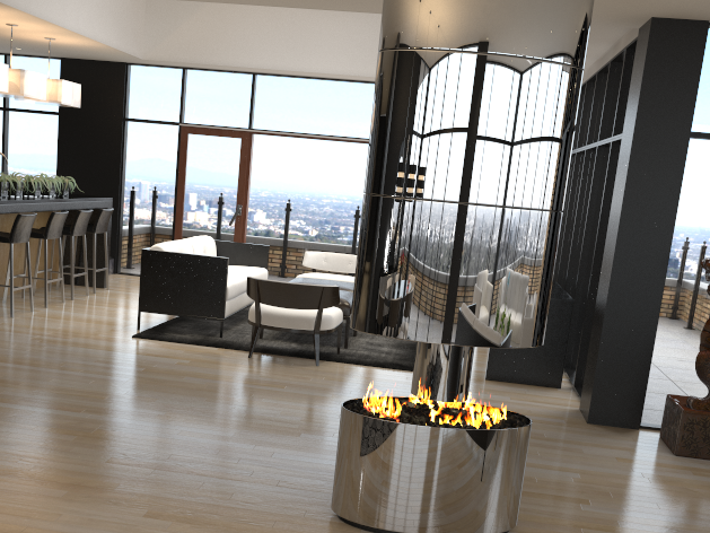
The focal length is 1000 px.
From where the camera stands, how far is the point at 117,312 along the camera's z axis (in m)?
10.1

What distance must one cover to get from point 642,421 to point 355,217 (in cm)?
818

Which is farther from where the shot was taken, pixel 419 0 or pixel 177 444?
pixel 177 444

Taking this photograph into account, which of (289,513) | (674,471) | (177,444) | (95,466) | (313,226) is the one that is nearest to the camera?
(289,513)

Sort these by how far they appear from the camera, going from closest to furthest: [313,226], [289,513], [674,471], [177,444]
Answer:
[289,513], [177,444], [674,471], [313,226]

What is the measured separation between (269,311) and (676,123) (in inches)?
134

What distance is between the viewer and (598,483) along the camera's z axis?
5590mm

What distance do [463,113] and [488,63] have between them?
0.21 m

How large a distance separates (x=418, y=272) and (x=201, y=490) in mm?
1531

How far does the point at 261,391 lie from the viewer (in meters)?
7.07

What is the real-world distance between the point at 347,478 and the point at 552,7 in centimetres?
215

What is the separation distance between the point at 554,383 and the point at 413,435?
14.0ft

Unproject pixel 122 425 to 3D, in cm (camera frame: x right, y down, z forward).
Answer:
(-138, 93, 577)

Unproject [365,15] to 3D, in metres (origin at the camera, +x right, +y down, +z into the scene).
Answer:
(0.10, -2.93, 12.27)

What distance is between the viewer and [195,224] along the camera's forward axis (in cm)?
1321

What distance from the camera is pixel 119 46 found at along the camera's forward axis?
11705 mm

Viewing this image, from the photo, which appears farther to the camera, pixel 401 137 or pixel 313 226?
pixel 313 226

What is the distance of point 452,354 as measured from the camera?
175 inches

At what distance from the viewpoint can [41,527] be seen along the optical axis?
13.1 feet

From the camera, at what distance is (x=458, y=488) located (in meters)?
4.34

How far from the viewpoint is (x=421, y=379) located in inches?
177

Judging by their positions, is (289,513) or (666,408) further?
(666,408)

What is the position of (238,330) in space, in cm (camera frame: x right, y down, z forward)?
(-112, 61, 959)
